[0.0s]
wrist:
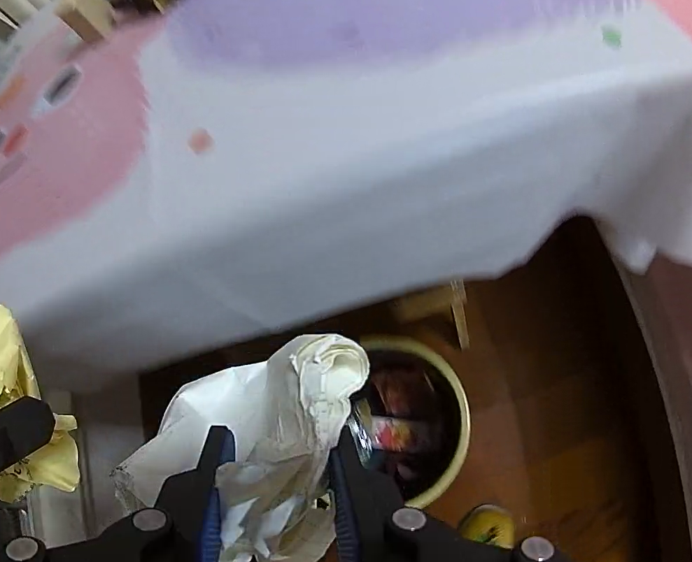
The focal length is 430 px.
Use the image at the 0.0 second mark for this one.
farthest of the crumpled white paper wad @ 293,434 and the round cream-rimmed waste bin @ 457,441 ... the round cream-rimmed waste bin
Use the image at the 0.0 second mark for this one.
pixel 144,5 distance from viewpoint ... 31.3 centimeters
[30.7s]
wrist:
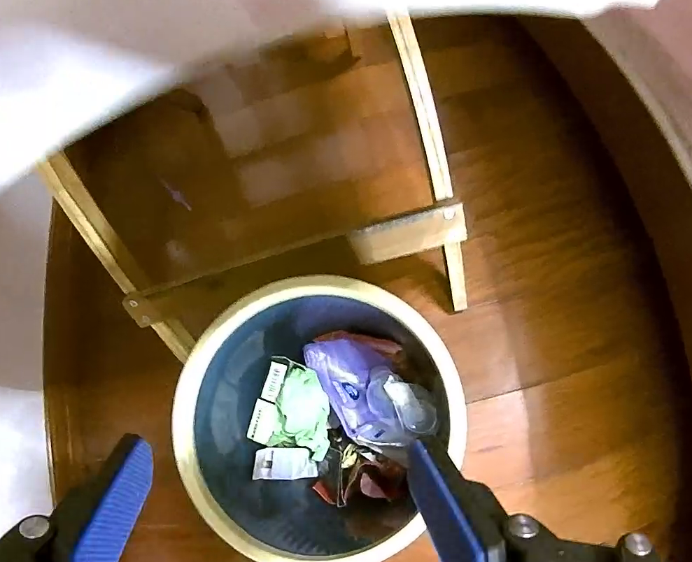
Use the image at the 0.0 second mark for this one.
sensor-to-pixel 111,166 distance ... 23.9 centimeters
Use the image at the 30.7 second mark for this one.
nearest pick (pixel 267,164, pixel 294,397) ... pixel 294,397
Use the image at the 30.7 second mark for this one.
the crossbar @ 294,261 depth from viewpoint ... 48.7 centimeters
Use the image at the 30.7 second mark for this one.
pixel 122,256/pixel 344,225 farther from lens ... pixel 344,225
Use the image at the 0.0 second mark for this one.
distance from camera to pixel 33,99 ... 34.0 centimeters
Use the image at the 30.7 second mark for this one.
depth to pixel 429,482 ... 9.8 centimeters
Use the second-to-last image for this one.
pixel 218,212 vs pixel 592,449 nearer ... pixel 218,212
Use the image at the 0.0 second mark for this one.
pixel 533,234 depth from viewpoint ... 26.5 centimeters
